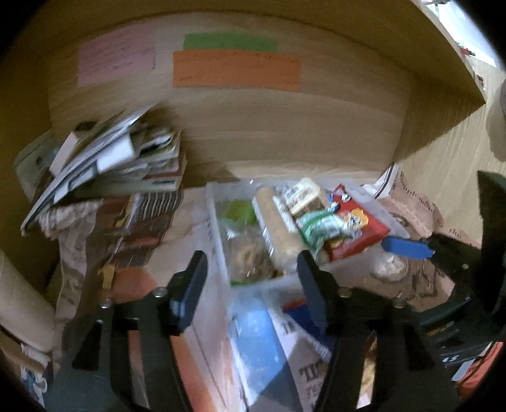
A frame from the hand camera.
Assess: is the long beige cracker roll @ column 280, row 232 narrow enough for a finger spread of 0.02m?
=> No.
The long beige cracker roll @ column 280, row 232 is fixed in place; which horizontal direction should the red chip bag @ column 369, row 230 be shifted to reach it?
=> Left.
